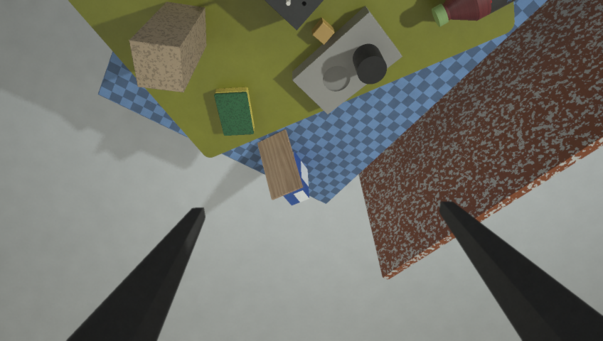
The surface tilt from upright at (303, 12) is 90 deg.
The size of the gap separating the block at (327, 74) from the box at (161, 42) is 15.3 cm.
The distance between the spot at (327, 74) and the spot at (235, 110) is 18.3 cm.
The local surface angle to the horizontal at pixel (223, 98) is 1 deg.
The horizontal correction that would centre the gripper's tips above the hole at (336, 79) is 16.1 cm.
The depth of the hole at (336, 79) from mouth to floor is 0.6 cm.
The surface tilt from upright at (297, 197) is 90 deg.
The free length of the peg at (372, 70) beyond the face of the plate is 5.0 cm.
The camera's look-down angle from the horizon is 48 deg.
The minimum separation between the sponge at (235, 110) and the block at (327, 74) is 8.8 cm.
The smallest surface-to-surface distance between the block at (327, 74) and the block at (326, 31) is 0.6 cm.
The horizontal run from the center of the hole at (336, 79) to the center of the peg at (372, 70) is 6.0 cm.
